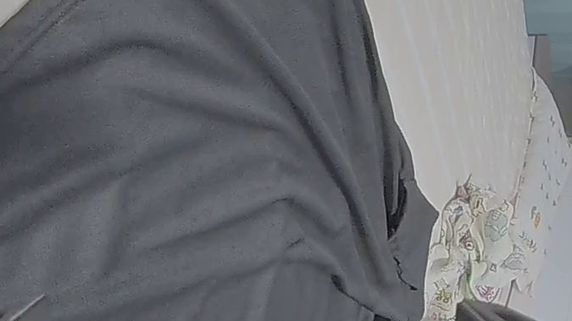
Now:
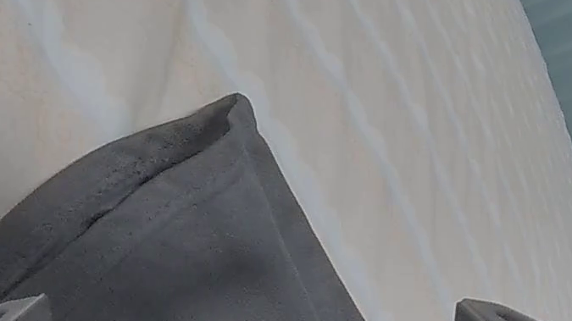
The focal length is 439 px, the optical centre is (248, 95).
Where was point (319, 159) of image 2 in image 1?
out of view
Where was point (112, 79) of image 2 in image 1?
out of view
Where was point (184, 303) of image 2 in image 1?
out of view
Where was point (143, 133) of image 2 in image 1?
out of view
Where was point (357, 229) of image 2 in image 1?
out of view
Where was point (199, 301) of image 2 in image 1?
out of view
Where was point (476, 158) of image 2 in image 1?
out of view
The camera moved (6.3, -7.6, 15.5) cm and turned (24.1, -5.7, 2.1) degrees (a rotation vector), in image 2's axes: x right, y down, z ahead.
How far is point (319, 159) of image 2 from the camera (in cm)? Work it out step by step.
Same point in image 1: out of view, so can't triangulate
Estimated depth ≈ 24.0 cm
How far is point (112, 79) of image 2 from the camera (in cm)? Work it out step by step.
Same point in image 1: out of view, so can't triangulate
Estimated depth ≈ 16.6 cm
